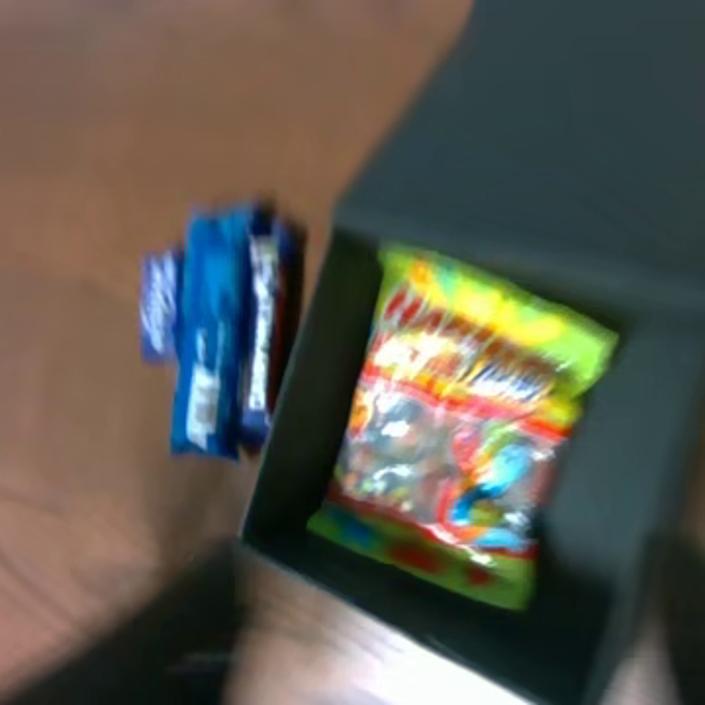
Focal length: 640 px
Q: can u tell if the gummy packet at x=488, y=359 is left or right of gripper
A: right
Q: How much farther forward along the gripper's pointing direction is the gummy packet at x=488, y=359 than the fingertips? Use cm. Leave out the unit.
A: 24.1
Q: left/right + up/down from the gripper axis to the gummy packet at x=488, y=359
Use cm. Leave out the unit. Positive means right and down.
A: (2.4, 7.7)
